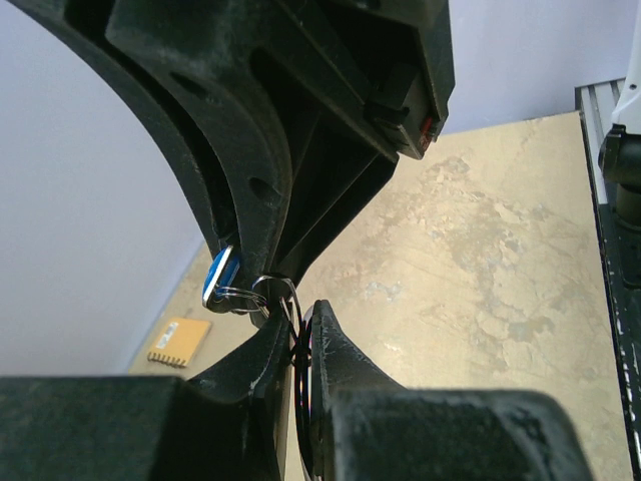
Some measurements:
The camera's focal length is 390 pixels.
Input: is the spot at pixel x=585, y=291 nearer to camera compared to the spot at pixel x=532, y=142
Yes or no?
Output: yes
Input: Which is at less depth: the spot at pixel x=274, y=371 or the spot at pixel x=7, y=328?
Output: the spot at pixel x=274, y=371
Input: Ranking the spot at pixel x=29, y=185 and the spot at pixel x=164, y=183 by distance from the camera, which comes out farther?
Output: the spot at pixel x=164, y=183
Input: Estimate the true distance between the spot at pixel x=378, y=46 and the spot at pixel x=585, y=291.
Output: ~18.1 inches
